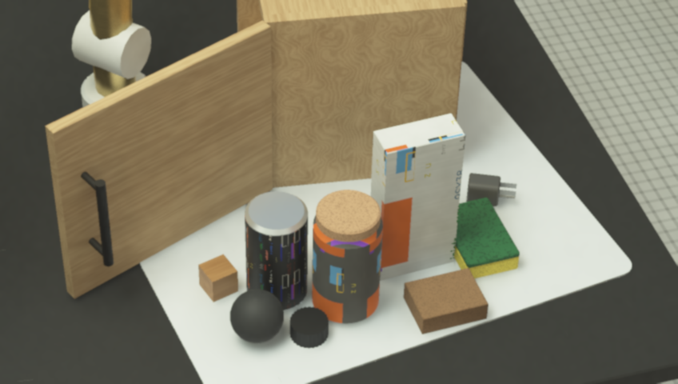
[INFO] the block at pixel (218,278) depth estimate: 1.76m
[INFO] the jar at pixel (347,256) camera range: 1.69m
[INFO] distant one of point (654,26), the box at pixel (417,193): point (654,26)
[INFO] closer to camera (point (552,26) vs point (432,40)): point (432,40)
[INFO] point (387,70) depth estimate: 1.82m
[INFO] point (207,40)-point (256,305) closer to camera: point (256,305)
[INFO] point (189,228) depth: 1.84m
